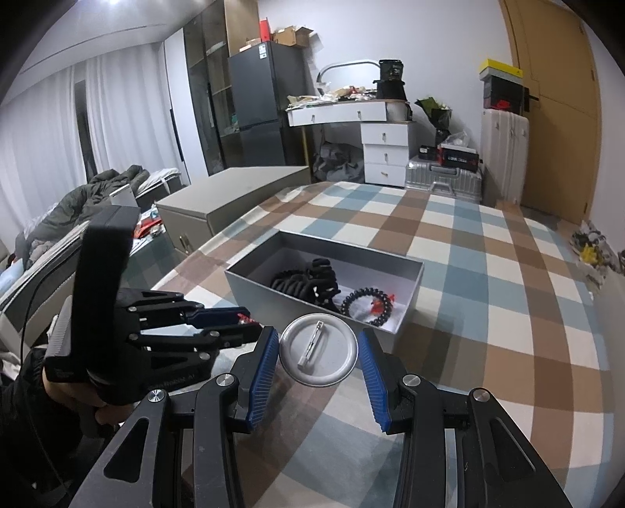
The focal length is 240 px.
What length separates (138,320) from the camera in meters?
0.143

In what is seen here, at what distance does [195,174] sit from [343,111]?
2203 mm

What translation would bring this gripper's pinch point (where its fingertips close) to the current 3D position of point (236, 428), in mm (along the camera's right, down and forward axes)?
(-28, 14, -67)

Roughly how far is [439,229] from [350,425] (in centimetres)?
36.6

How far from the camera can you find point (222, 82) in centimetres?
177.0

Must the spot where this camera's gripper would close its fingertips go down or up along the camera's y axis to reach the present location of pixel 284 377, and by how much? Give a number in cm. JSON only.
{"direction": "down", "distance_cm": 6.3}

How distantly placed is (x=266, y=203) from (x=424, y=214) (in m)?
0.362

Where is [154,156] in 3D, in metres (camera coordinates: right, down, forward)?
(-2.236, -1.553, 2.426)

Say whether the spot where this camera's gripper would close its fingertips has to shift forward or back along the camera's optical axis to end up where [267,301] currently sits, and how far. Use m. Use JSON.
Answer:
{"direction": "forward", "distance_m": 0.096}

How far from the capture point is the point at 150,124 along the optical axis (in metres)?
2.169

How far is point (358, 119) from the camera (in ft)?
4.719

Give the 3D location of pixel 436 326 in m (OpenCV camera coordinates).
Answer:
(0.127, 0.060, 0.234)

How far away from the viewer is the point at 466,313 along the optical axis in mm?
240

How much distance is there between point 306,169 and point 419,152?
1.031 m

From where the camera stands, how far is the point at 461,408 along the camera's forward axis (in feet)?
0.202

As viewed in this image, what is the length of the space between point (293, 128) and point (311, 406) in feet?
7.121

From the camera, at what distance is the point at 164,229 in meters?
0.796

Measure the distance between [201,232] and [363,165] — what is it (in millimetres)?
1673

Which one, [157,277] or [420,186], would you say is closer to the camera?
[157,277]

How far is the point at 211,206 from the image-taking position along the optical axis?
1.634 ft

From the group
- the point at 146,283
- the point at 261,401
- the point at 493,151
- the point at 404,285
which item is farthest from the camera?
the point at 493,151

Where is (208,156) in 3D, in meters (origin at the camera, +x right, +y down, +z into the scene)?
(-1.352, -1.394, 2.460)

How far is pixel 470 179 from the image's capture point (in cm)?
109.8

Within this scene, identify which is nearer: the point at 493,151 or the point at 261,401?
the point at 261,401

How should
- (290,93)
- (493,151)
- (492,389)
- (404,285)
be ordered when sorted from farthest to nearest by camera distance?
(290,93)
(493,151)
(404,285)
(492,389)

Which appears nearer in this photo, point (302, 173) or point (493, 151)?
point (302, 173)

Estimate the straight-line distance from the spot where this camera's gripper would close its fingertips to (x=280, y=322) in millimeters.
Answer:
115
